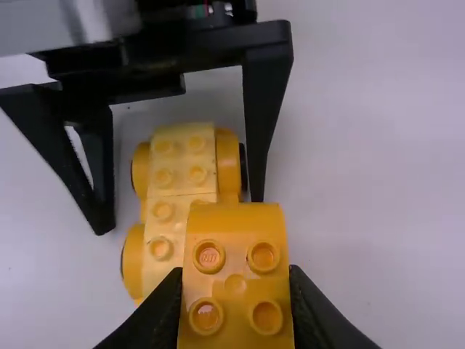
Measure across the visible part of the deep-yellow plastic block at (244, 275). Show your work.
True span ≈ 3.1 cm
Opposite edges: (182, 275), (288, 275)
Span in pixels = 288 − 182 = 106 px
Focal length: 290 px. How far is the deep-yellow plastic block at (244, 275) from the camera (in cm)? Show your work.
Depth = focal length × true span / span in pixels = 290 × 3.1 / 106 = 8.5 cm
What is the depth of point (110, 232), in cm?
16.2
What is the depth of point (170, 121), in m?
0.191
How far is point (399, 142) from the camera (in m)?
0.175
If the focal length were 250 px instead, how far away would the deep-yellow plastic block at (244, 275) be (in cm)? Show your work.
Depth = focal length × true span / span in pixels = 250 × 3.1 / 106 = 7.3 cm
